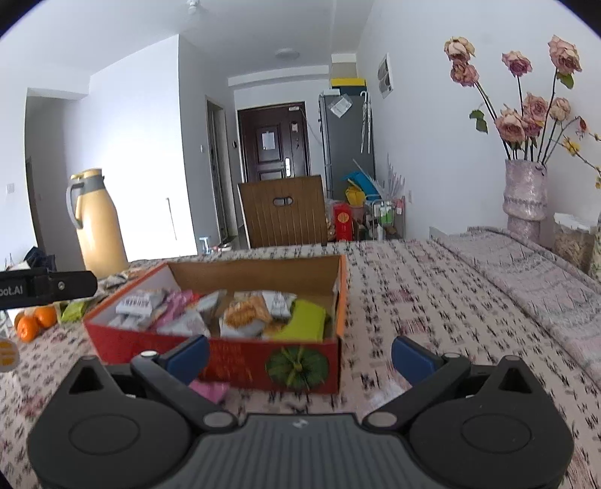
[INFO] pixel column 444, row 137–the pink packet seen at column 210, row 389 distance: 1.468 m
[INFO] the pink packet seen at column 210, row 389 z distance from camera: 0.251 m
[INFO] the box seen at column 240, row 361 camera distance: 0.252 m
